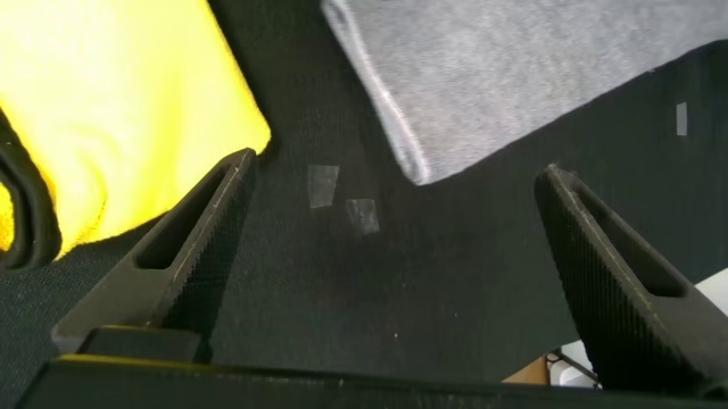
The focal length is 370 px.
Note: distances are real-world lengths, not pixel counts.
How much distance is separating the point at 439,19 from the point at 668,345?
0.239 metres

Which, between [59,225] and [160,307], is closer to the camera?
[160,307]

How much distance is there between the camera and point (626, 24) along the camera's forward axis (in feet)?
0.978

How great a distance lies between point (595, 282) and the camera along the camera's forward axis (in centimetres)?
8.6

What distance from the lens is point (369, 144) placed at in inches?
9.96

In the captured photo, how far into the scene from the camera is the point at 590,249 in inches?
3.46

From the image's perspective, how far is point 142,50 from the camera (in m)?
0.167

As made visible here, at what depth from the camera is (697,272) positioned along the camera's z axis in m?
0.363

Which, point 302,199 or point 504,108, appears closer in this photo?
point 302,199

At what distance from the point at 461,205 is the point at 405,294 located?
0.080 metres

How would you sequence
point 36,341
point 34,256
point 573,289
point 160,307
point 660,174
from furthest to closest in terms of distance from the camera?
point 660,174 → point 36,341 → point 34,256 → point 573,289 → point 160,307

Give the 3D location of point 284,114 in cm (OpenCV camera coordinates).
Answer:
(-4.6, -5.7, 23.5)

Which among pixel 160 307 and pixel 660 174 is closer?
pixel 160 307

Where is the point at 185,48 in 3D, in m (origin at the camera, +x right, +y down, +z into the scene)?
(-0.083, -0.075, 0.177)

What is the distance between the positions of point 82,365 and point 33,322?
0.217 m

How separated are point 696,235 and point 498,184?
0.241 m

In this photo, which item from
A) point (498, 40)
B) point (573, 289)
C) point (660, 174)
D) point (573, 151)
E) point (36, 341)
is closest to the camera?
point (573, 289)

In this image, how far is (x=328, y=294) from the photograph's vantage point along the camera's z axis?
255 millimetres

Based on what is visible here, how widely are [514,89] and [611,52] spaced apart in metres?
0.101

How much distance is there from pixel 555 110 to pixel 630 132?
94 mm

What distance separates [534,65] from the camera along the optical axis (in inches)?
10.85

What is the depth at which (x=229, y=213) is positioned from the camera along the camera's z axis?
0.098 metres

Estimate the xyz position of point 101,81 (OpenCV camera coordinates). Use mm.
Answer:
(-112, -53, 160)
